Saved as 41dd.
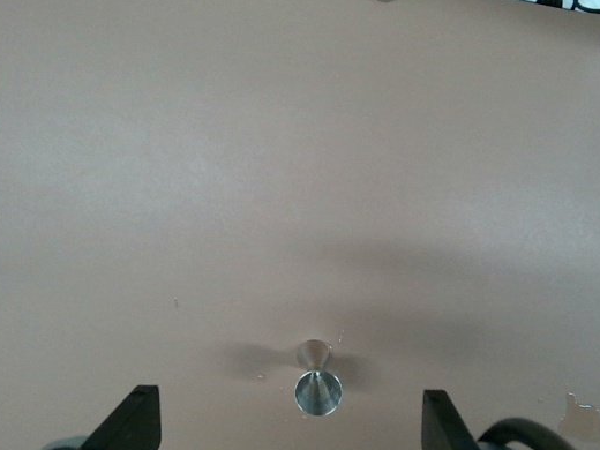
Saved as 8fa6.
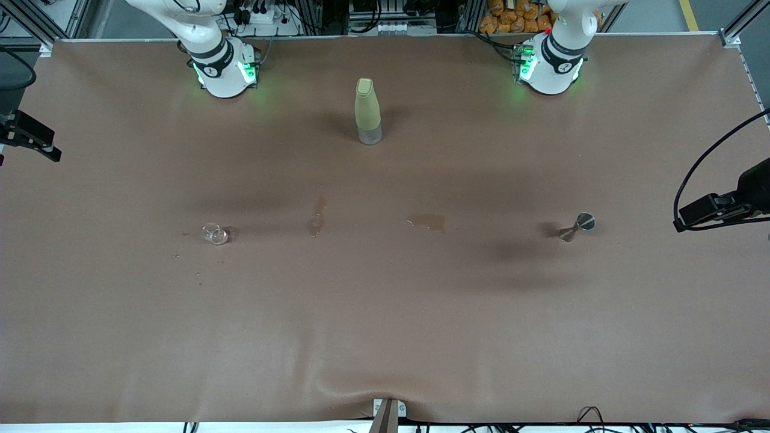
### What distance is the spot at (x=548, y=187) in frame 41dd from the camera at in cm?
The depth is 55.8 centimeters.

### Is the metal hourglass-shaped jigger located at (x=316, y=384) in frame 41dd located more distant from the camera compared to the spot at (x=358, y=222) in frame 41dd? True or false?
False

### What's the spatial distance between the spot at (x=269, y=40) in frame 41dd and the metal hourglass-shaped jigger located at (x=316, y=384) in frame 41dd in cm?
40.1 centimeters

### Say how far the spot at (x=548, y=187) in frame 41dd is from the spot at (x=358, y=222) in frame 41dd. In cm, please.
Best guess: 25.0 centimeters.

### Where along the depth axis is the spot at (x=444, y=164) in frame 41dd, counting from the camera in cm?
About 55.5 centimeters from the camera.

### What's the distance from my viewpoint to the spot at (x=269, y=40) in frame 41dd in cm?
Roughly 54.5 centimeters from the viewpoint.

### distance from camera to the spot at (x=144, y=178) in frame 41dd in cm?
Approximately 54.6 centimeters.

